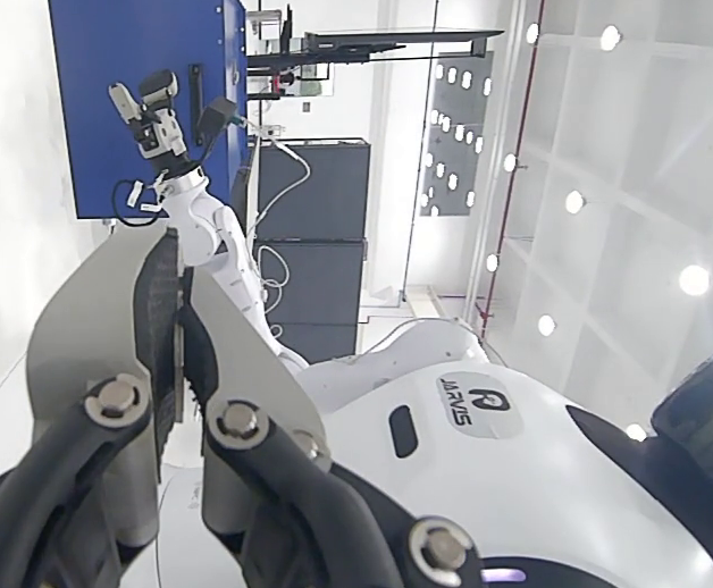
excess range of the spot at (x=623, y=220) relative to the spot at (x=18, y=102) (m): 5.327
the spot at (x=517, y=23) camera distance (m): 7.217
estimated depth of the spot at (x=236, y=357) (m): 0.100
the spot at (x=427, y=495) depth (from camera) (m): 0.469
